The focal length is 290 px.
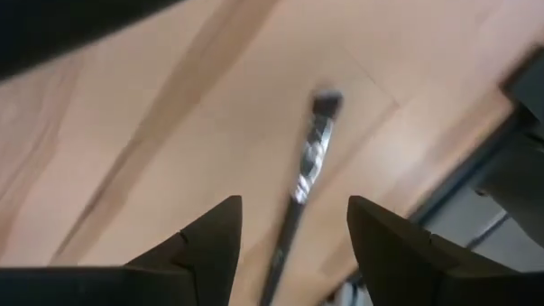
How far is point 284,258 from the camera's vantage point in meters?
0.157

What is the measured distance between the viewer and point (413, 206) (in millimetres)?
163

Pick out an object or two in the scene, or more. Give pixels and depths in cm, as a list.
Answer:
- thin dark-tipped brush (306, 164): 13.7 cm

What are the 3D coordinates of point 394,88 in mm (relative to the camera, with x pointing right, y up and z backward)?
(55, 29, -130)

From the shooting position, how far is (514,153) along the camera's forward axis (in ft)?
0.522

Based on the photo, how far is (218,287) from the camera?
0.240 feet

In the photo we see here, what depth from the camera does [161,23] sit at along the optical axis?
0.332 feet

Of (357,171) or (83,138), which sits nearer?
(83,138)

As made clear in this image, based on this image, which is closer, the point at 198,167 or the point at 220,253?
the point at 220,253

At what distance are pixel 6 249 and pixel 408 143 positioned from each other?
0.615ft

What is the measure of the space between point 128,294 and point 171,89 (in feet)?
0.292

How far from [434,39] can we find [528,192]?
0.355 feet

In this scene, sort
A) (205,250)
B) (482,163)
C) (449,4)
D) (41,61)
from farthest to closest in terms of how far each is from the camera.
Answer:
(482,163), (449,4), (41,61), (205,250)

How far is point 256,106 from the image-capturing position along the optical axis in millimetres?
121

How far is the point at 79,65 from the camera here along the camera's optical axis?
0.102 meters

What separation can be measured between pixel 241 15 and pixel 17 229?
0.126 meters

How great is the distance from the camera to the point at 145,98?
0.363 ft

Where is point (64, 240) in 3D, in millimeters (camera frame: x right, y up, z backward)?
(-91, -39, -128)
